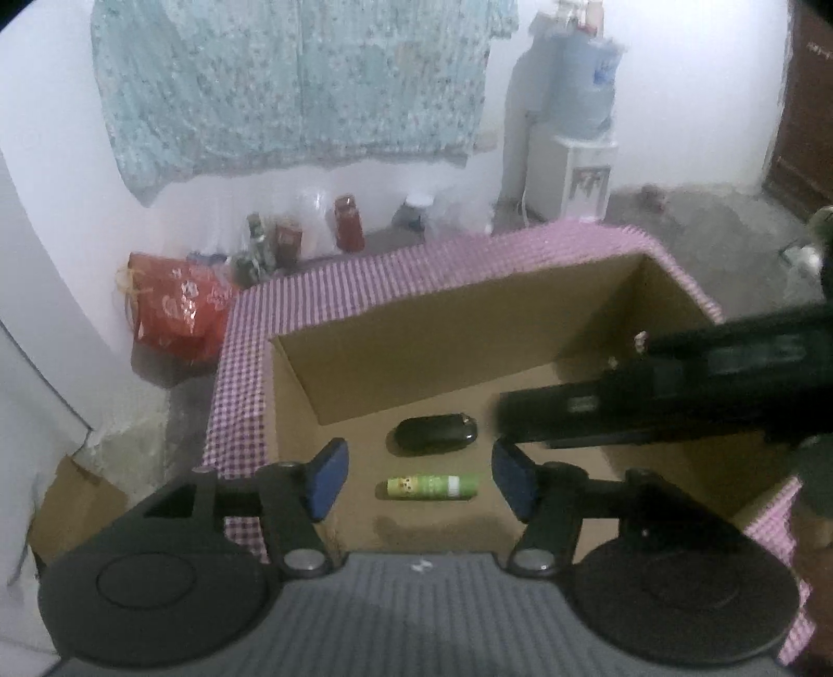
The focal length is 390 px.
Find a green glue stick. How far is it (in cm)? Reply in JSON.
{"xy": [432, 487], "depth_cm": 26.9}
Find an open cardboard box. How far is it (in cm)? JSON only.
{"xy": [417, 334], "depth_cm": 28.1}
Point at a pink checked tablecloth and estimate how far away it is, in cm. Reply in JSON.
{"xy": [375, 281], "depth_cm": 44.6}
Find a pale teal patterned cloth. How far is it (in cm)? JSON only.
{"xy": [292, 78], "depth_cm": 91.3}
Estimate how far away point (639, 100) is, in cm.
125.0
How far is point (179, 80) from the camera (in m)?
0.765
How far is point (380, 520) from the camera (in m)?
0.265
